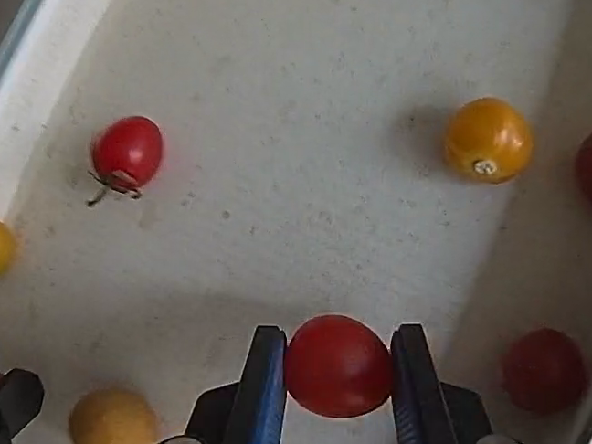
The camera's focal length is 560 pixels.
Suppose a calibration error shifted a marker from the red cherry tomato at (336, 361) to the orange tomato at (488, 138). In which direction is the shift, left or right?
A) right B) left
A

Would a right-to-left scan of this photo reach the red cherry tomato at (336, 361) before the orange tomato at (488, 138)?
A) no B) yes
A

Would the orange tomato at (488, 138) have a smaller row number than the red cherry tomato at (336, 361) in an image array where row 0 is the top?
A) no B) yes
B

